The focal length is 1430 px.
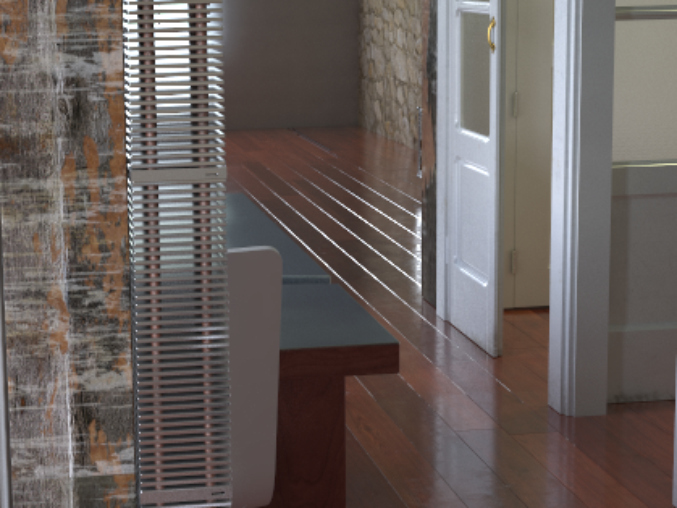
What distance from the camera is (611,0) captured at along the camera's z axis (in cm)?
409

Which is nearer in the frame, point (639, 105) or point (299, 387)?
point (299, 387)

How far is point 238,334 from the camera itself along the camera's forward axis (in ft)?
7.06

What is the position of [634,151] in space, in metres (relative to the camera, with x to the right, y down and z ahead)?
(0.86, -0.30, 4.31)

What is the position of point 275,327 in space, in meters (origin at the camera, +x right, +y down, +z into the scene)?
(-0.10, 0.11, 2.17)

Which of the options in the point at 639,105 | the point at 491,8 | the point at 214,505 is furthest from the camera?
the point at 491,8

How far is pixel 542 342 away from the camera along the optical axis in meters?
5.13

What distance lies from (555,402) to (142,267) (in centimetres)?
283

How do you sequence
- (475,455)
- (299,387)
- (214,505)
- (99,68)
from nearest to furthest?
(99,68) → (214,505) → (299,387) → (475,455)

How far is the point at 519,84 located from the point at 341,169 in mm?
3948

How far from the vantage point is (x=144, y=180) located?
1.67 m

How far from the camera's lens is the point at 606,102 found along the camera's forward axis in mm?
4148

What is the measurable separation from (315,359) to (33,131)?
1.02 m

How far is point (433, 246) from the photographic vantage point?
18.3 feet

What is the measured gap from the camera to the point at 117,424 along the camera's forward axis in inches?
68.7

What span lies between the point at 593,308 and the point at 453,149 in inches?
45.1

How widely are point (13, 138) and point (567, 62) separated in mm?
2712

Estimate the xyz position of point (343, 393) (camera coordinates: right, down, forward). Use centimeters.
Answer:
(1, 29, 304)

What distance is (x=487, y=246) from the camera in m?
4.95

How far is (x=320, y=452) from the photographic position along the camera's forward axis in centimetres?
306

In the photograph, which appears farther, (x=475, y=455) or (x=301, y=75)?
(x=301, y=75)

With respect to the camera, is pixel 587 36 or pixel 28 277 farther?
pixel 587 36

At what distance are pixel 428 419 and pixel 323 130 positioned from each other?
7.28 metres
